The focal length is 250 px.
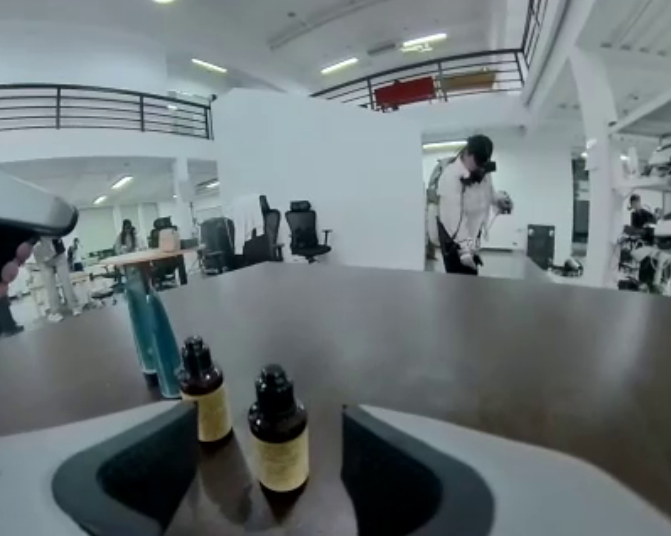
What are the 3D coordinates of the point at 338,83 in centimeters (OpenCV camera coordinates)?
(33.3, -588.1, 733.6)

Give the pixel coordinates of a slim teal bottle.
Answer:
(159, 334)

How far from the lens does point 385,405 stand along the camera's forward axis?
19.8cm

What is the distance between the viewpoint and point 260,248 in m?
2.247

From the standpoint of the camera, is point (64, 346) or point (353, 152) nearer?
point (64, 346)

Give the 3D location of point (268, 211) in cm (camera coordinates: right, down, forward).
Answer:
(-59.6, -52.6, 225.6)

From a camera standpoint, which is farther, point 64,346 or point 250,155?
point 250,155

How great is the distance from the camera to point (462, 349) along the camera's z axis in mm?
283

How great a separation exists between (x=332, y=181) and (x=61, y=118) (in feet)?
14.547

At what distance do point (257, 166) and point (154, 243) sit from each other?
2.236 m

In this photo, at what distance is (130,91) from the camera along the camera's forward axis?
118.70 inches

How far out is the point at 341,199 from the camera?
12.483 ft

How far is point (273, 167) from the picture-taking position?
161.12 inches

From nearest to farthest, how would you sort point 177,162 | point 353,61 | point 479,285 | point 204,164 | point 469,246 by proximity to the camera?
point 479,285
point 469,246
point 177,162
point 204,164
point 353,61

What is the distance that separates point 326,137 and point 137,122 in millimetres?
3444

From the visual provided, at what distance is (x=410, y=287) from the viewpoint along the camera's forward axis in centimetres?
53.5

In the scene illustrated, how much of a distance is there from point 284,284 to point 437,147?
18.472 feet

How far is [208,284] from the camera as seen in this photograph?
0.601 meters
